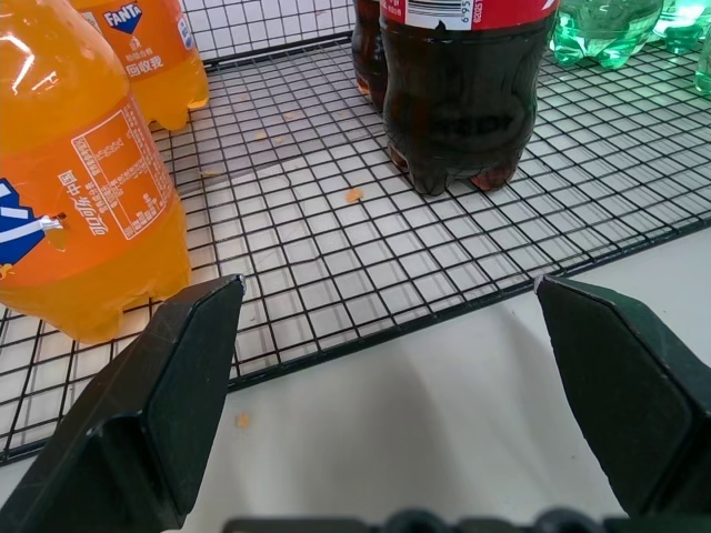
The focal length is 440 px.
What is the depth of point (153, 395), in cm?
6.2
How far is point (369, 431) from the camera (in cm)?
12.9
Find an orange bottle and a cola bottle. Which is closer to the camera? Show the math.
Orange bottle: pixel (92, 217), depth ≈ 12.7 cm
Cola bottle: pixel (462, 56), depth ≈ 14.9 cm
Depths: 12.7 < 14.9
Closer: orange bottle
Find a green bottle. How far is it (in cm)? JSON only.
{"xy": [603, 30], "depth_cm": 26.6}
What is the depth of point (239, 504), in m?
0.115
